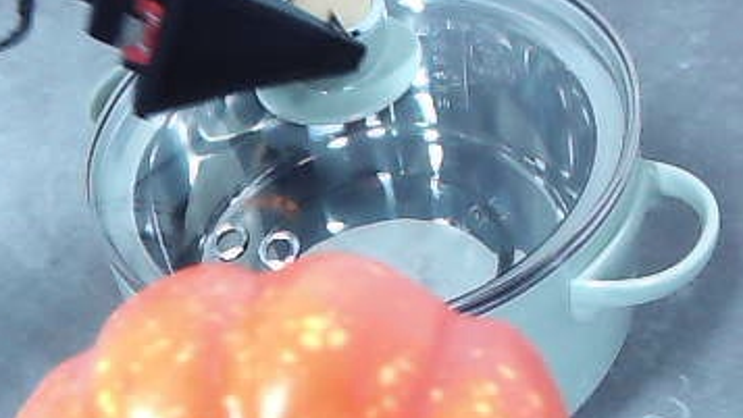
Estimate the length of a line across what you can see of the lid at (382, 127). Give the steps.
Real span: about 24.5 cm
Edges: (102, 110), (636, 144)
Span in the image = sqrt((636 - 102)^2 + (144 - 110)^2) = 535 px
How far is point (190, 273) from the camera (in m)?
0.12
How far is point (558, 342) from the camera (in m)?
0.38
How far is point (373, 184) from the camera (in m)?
0.54
